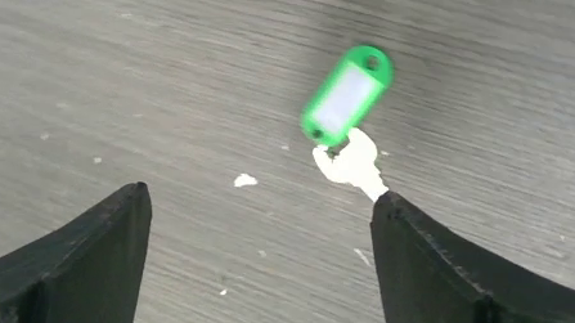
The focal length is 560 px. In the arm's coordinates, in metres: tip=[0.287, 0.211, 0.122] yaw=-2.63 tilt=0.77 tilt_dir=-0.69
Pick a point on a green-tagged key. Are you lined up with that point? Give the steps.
Green-tagged key: at (358, 83)
Where the gripper would land if it went straight down: (338, 139)
Gap right in the image ~ 0.008 m
Gap up in the image ~ 0.025 m
Image right, in the arm's axes = (cos(yaw), sin(yaw)) = (cos(-2.63), sin(-2.63)) = (-0.872, -0.490)
Image up, in the arm's axes = (-sin(yaw), cos(yaw)) = (0.490, -0.872)
Move = gap right * image right + gap up * image up = 0.008 * (-0.872, -0.490) + 0.025 * (0.490, -0.872) = (0.005, -0.026) m
Target = tip + move = (0.287, 0.211) + (0.005, -0.026) = (0.292, 0.185) m
Length of the move = sqrt(0.005**2 + (-0.026)**2) = 0.026 m
Lined up (within 0.02 m)? 0.026 >= 0.02, so no
